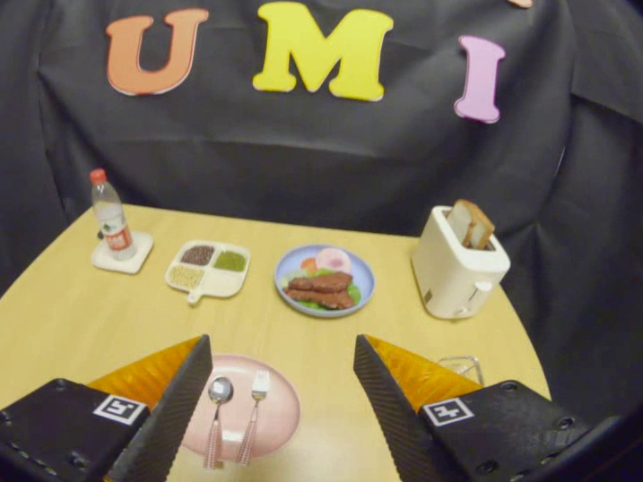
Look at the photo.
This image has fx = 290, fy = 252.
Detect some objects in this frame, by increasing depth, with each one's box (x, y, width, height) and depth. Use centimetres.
- pink plate: [182, 355, 118, 106]; 30.9 cm
- silver fork: [238, 369, 32, 96]; 35.4 cm
- white toaster: [412, 206, 98, 114]; 44.5 cm
- plastic water bottle: [90, 168, 46, 93]; 46.7 cm
- brown cooked meat: [285, 288, 70, 21]; 49.8 cm
- white divided tray: [165, 240, 85, 65]; 52.4 cm
- brown cooked meat: [289, 272, 63, 21]; 53.0 cm
- blue plate: [274, 245, 101, 73]; 58.6 cm
- colorful foam letter: [253, 2, 141, 99]; 60.7 cm
- colorful foam letter: [106, 9, 102, 87]; 61.7 cm
- colorful foam letter: [455, 36, 51, 88]; 65.9 cm

